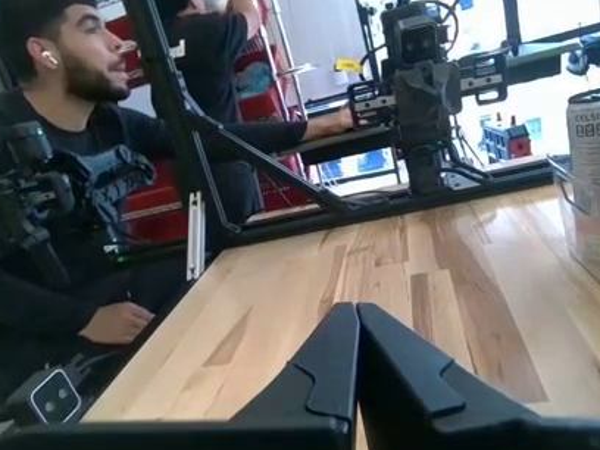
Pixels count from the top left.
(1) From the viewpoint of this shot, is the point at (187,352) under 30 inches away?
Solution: yes
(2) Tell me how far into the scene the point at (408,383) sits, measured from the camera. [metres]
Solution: Depth: 0.066 metres.
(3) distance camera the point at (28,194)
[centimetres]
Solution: About 66.4 centimetres from the camera.
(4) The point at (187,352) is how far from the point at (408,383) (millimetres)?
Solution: Approximately 482 millimetres.
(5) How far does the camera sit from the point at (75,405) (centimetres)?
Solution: Maybe 45.0 centimetres.
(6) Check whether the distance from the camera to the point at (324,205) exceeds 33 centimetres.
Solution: yes
